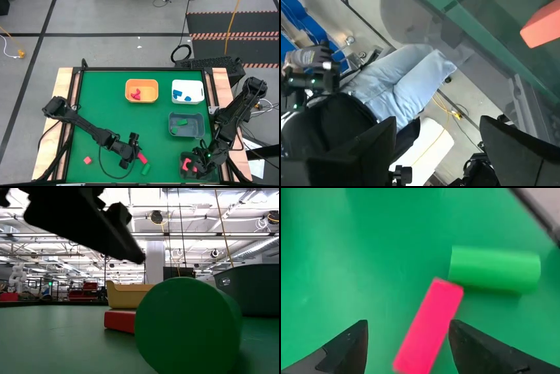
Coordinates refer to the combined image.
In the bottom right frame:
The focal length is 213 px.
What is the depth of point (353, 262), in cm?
20.3
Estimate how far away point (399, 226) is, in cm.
21.0
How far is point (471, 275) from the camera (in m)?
0.153
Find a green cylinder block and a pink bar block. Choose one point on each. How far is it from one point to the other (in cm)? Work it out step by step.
Green cylinder block: at (494, 269), depth ≈ 14.6 cm
Pink bar block: at (428, 332), depth ≈ 14.8 cm
Gap in the image plane ≈ 6.3 cm
Depth gap = 14.8 − 14.6 = 0.2 cm
Straight-line distance = √(gap in the image plane² + depth gap²) = √(6.3² + 0.2²) = 6.3 cm
